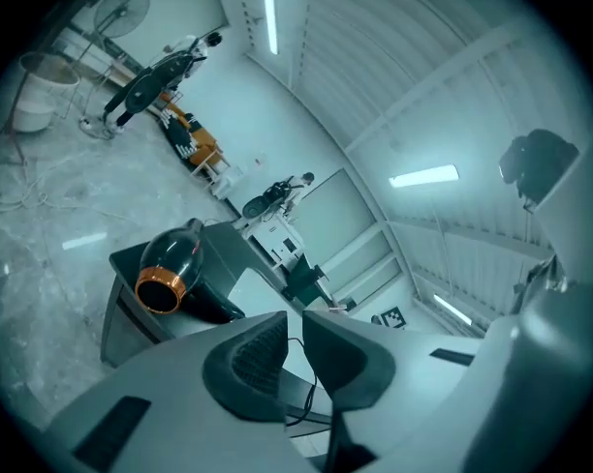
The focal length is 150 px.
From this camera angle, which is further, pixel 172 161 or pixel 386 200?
pixel 386 200

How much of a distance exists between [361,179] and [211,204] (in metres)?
3.20

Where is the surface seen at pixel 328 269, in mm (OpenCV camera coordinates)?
(813, 826, 3577)

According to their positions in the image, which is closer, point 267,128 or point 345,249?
point 267,128

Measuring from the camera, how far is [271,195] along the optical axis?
2.27 meters

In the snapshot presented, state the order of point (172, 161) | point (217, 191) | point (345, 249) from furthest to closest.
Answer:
point (345, 249), point (217, 191), point (172, 161)

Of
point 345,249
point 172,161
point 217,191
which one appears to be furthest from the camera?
point 345,249

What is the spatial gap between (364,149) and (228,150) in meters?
2.79

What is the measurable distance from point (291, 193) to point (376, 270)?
3.03 meters

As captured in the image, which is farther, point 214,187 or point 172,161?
point 214,187

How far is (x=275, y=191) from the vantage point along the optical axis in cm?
225.0

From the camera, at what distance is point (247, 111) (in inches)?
101.71

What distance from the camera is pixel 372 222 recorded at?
136.24 inches

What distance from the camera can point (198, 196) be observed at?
203.0cm

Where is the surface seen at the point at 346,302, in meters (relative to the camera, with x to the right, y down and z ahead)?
(1.388, 1.831, 3.754)

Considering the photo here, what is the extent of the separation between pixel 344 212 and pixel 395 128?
6.716 feet

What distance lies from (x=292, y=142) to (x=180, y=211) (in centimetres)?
253.3

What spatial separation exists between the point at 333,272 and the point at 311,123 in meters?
3.58

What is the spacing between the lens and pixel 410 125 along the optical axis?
130.9 centimetres

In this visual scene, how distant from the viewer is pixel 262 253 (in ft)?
9.32

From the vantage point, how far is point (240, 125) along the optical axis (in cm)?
264.4

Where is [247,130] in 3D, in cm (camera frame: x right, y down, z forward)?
(-104.6, -230.1, 268.5)

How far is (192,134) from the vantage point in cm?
235.0
